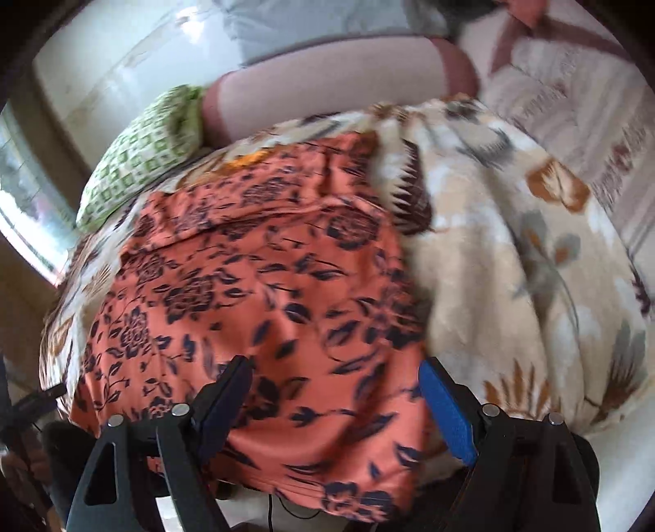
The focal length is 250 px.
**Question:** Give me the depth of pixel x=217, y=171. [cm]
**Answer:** 42.7 cm

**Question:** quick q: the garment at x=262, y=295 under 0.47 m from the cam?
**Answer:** Yes

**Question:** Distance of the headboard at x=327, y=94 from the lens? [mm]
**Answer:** 498 mm

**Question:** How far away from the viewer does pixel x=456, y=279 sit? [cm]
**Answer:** 17.5 cm

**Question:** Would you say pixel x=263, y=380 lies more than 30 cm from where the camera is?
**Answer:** No

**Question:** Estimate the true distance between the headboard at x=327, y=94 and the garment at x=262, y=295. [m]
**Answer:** 0.565 m

